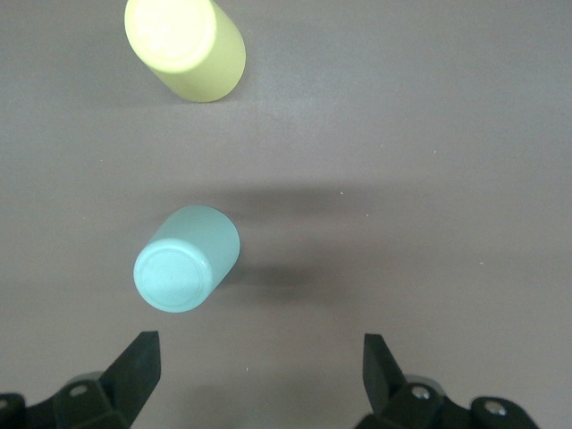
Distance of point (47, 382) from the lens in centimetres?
around 35.3cm
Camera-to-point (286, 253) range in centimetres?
around 32.7cm
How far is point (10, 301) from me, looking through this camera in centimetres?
around 33.4cm
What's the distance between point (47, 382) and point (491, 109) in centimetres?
around 50.4cm
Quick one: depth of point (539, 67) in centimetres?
around 29.3cm
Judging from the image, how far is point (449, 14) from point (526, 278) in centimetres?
around 25.3cm
